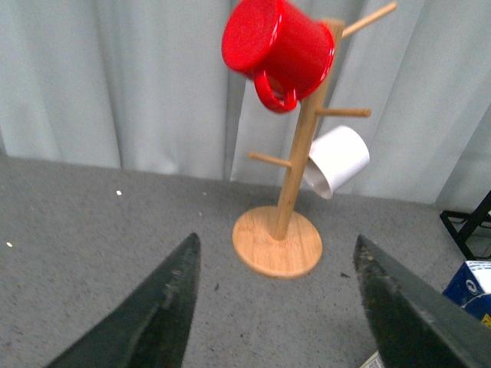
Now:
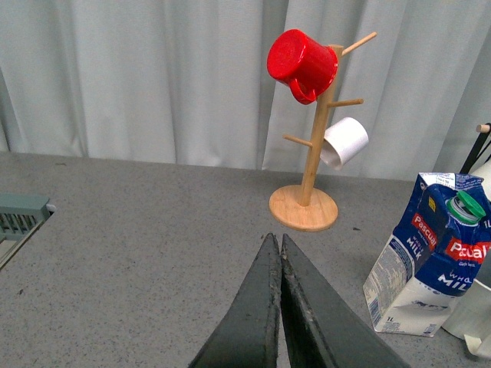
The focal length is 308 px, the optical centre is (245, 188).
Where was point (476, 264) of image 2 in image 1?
out of view
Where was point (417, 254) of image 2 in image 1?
out of view
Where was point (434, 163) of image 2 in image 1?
[446, 181]
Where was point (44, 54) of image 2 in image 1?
out of view
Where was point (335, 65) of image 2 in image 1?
[331, 53]
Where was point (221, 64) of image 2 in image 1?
[173, 40]
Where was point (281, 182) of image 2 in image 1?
[252, 200]
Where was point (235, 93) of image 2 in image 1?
[194, 81]
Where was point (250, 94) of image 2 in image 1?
[214, 84]
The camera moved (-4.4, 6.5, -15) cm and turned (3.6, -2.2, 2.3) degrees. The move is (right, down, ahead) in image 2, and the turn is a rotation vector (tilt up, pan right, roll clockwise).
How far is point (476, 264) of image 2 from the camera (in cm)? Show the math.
Match in image 1: out of view, so can't triangulate
Estimated depth ≈ 28.2 cm
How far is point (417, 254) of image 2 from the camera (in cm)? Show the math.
Match in image 1: out of view, so can't triangulate
Estimated depth ≈ 33.7 cm
